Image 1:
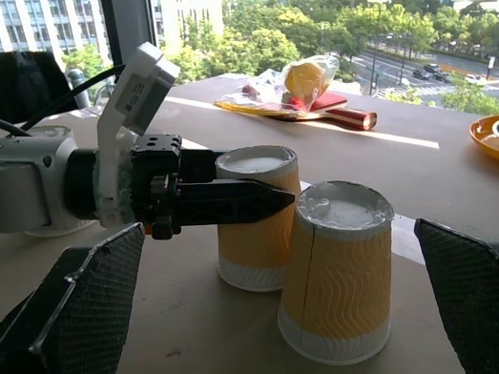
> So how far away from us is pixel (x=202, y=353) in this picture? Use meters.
0.226
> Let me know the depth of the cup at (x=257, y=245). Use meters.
0.253
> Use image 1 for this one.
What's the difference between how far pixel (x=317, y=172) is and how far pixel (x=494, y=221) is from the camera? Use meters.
0.107
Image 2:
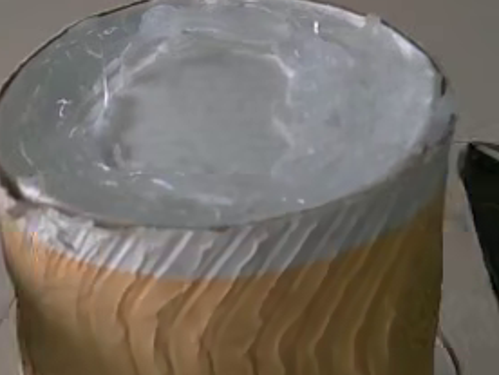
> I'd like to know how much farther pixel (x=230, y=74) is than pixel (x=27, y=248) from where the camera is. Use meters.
0.021
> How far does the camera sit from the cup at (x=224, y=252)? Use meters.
0.068
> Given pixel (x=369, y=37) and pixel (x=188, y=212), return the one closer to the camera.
pixel (x=188, y=212)
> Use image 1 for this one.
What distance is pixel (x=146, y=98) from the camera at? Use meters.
0.220
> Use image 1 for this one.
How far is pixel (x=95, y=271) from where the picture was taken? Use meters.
0.074
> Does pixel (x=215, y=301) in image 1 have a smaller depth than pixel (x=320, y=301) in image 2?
no
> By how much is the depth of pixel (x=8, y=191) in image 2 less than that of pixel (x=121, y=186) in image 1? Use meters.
0.155
